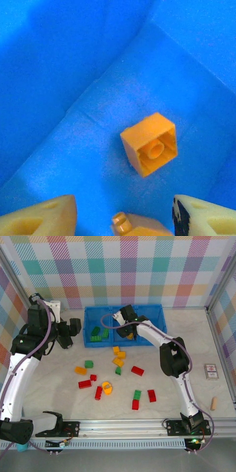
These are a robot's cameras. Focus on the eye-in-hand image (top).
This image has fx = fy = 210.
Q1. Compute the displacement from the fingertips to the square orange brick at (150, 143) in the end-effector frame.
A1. 1.7 centimetres right / 0.4 centimetres up / 4.7 centimetres forward

